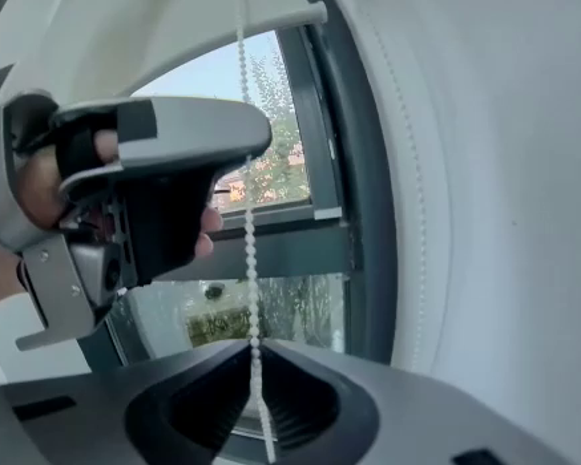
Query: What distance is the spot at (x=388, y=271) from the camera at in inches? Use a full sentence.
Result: The camera is separated from the spot at (x=388, y=271) by 8.0 inches.
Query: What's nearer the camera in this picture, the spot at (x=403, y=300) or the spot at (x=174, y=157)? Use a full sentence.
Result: For the spot at (x=403, y=300) versus the spot at (x=174, y=157), closer to the camera is the spot at (x=174, y=157).
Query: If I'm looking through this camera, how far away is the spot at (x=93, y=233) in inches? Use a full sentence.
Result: The picture puts the spot at (x=93, y=233) at a depth of 3.3 inches.
